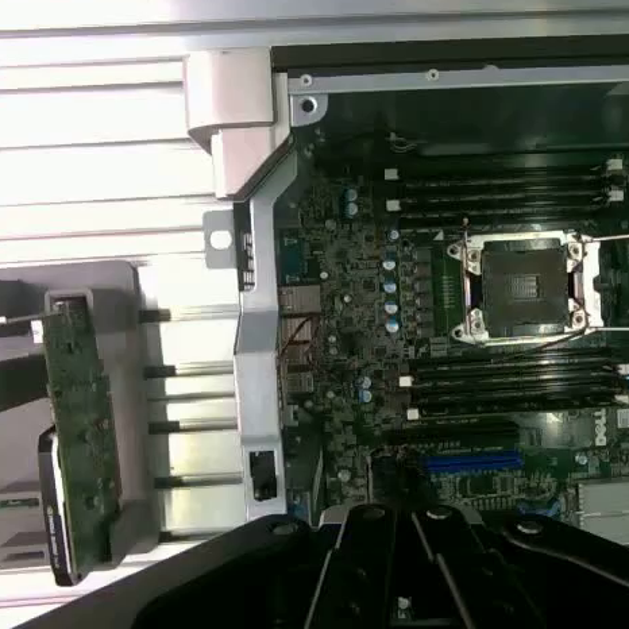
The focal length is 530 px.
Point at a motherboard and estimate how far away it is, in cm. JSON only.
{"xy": [506, 319], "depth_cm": 36.1}
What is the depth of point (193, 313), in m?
0.38
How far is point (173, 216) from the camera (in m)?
0.37
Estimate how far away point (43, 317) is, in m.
0.29
